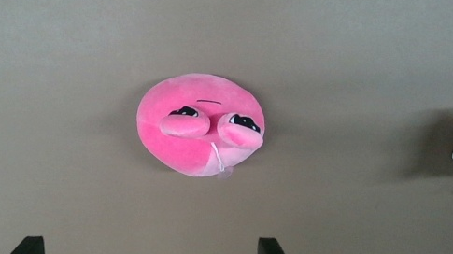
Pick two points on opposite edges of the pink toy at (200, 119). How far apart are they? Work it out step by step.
True span: about 15.3 cm
Edge pixels: (200, 74), (200, 176)
Span in pixels = 176 - 74 = 102 px
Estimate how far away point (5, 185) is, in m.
0.641
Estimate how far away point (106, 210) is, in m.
0.643
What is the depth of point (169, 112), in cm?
49.7
